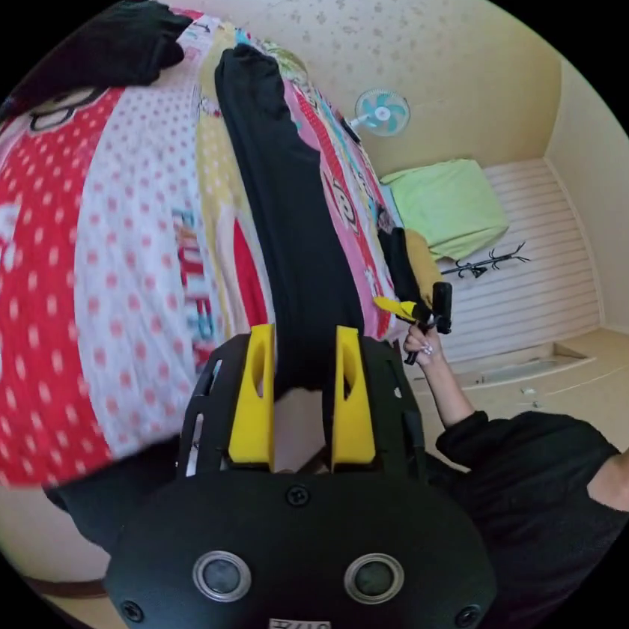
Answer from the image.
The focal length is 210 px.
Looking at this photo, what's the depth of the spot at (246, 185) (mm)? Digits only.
228

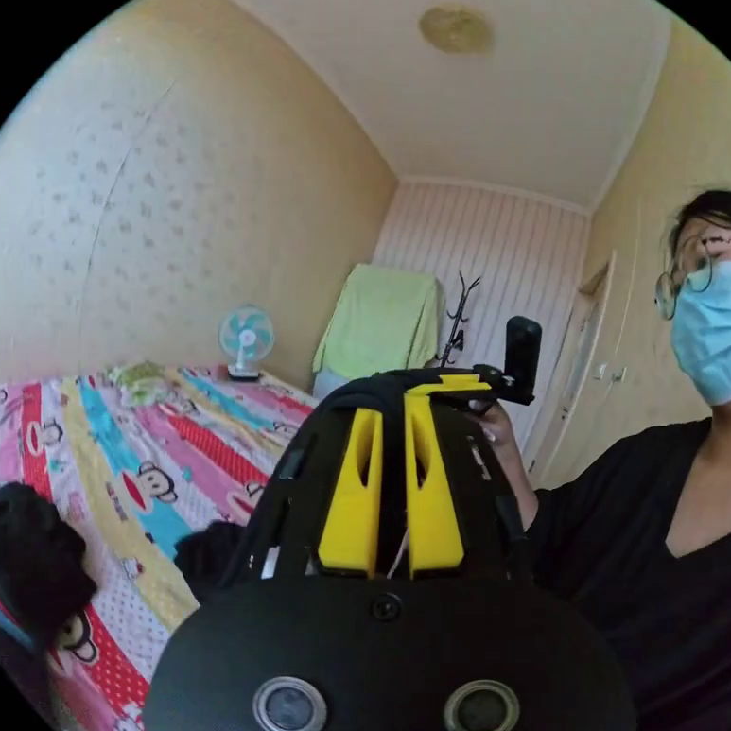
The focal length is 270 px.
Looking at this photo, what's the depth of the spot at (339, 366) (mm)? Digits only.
2284

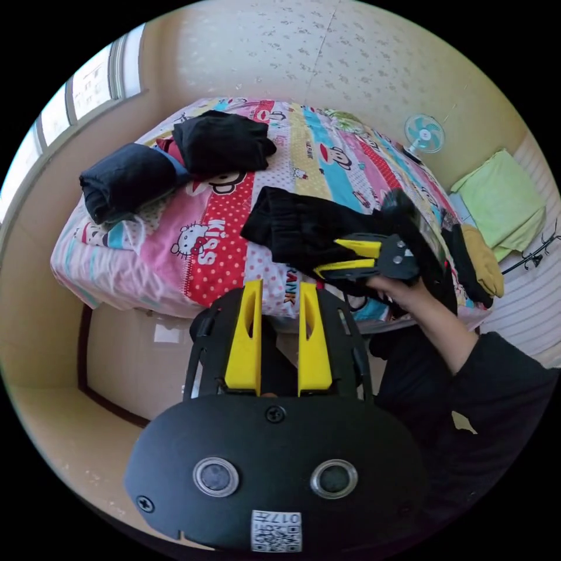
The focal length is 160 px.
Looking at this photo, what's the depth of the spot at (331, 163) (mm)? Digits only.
466

